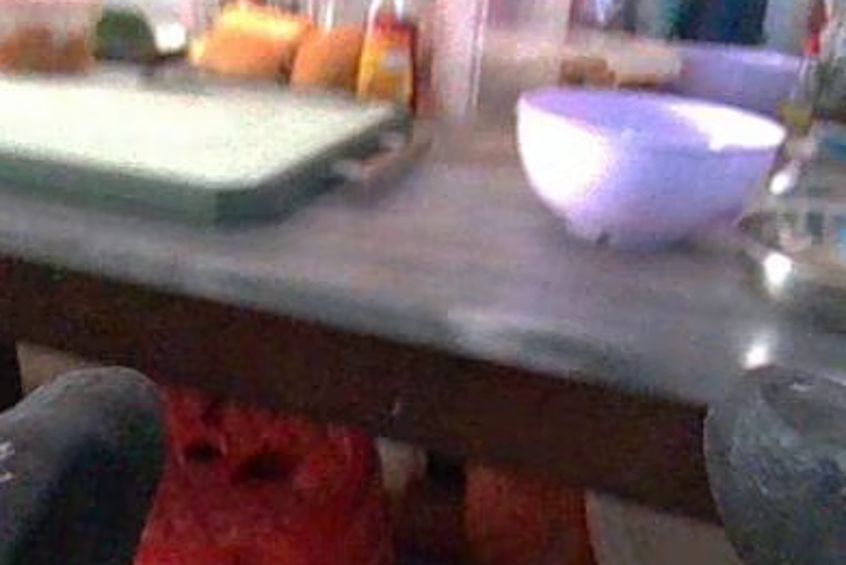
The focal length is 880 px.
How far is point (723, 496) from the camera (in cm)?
9.8
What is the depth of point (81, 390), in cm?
8.7
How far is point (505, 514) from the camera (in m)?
0.897
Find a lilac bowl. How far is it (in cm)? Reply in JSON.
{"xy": [641, 172], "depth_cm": 43.5}
